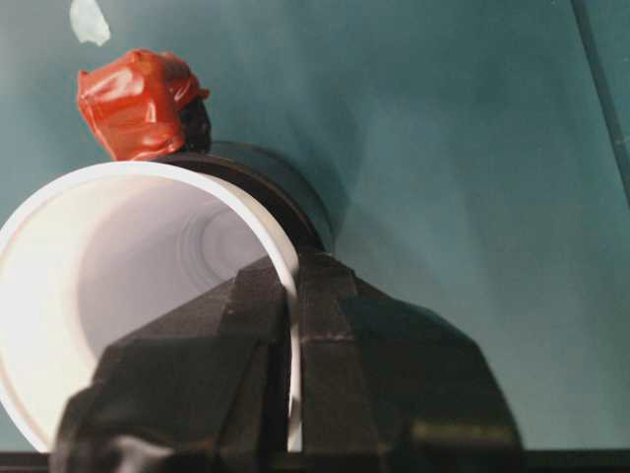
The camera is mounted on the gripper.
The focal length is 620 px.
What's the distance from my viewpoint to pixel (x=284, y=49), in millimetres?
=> 206 mm
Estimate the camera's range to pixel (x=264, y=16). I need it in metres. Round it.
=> 0.20 m
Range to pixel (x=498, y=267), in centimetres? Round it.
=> 22 cm
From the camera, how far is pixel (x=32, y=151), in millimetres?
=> 224 mm
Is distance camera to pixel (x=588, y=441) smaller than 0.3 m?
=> Yes
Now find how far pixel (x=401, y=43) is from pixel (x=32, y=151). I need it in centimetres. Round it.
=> 14 cm
